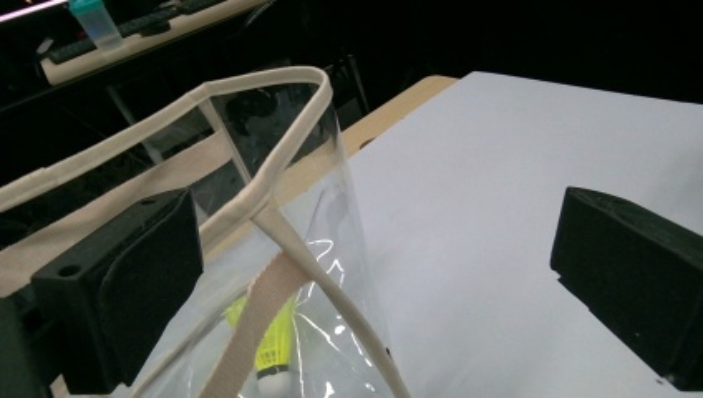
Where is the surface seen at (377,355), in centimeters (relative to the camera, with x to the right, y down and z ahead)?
(1.5, 9.4, 21.6)

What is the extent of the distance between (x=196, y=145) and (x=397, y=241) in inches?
8.67

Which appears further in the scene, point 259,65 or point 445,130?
point 259,65

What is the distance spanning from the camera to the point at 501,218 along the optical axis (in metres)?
0.384

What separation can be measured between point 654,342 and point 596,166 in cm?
41.4

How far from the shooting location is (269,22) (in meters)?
0.978

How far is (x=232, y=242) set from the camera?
1.455 feet

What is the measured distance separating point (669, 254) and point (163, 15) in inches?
58.73

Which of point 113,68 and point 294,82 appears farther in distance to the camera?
point 113,68

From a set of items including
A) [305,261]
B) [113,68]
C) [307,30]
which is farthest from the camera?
[307,30]

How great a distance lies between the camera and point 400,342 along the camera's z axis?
0.305 meters

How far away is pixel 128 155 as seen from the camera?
0.259 metres

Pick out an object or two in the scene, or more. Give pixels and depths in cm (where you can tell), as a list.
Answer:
- teal-capped bottle [98,20]: 104.4 cm
- shuttlecock [271,344]

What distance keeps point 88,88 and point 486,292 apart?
99.6cm

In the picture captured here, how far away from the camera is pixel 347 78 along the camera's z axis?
1.340m

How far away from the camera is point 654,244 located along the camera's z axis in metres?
0.065

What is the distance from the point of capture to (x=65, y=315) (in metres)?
0.057

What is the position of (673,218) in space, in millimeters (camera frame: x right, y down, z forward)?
(305, 18, 338)
